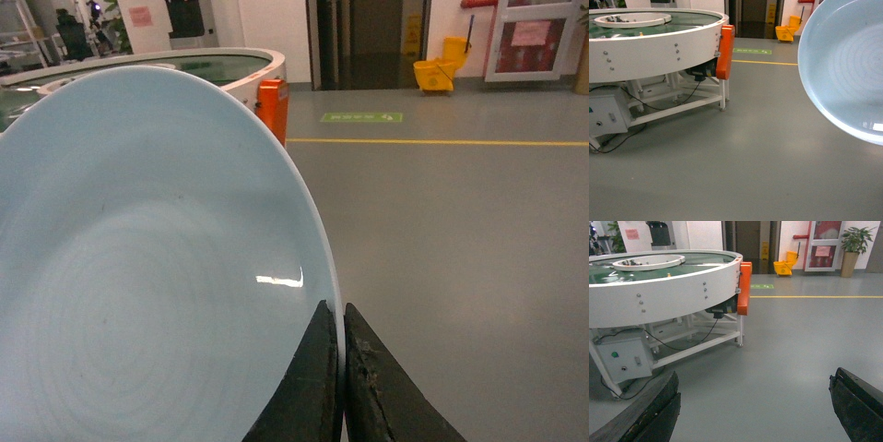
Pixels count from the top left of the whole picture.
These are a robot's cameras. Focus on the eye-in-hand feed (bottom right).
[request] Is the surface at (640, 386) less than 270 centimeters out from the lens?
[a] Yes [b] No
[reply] a
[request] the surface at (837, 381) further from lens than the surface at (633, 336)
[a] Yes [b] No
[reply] b
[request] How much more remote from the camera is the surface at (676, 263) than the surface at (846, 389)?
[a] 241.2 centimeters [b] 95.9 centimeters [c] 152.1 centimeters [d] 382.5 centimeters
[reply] c
